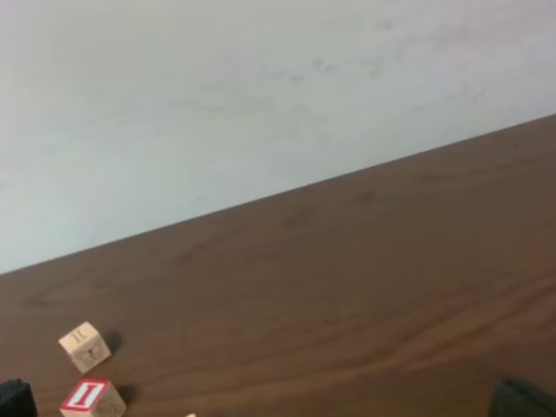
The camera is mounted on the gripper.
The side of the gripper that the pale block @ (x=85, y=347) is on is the left.
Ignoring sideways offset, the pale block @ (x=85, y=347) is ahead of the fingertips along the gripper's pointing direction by 26.2 cm.
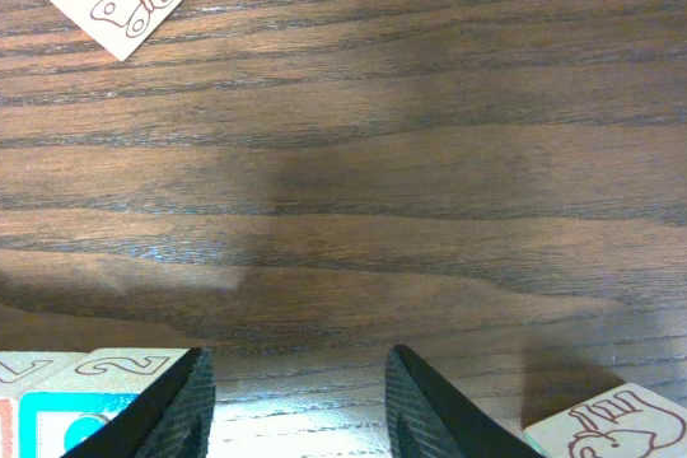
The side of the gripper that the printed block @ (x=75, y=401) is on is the left.
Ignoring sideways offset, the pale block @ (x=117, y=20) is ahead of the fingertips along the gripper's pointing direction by 5.5 cm.
